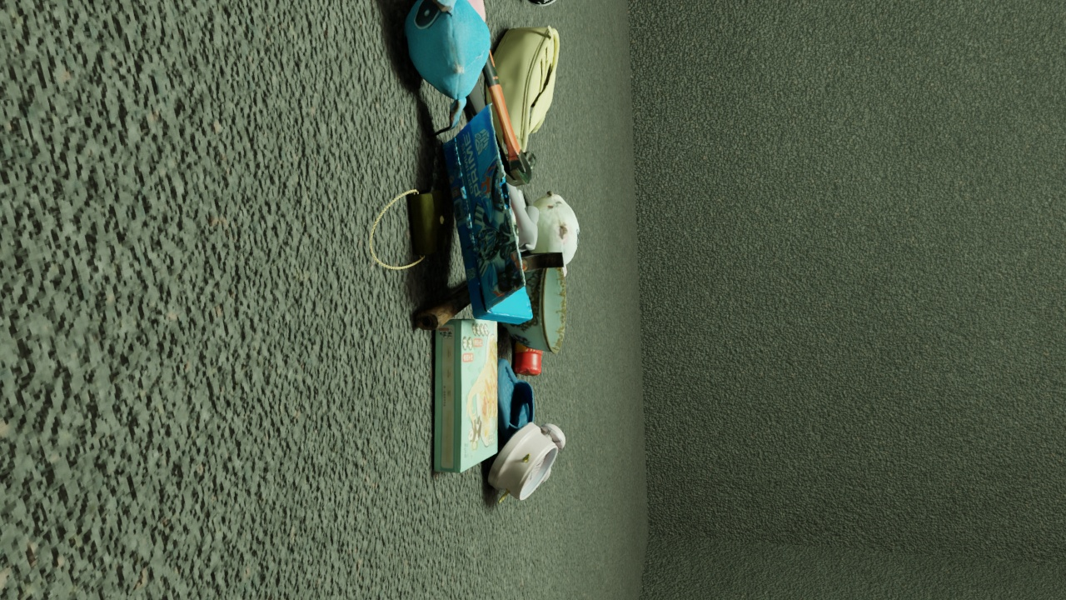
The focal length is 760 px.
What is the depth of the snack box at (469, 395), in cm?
102.3
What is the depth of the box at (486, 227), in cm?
95.8
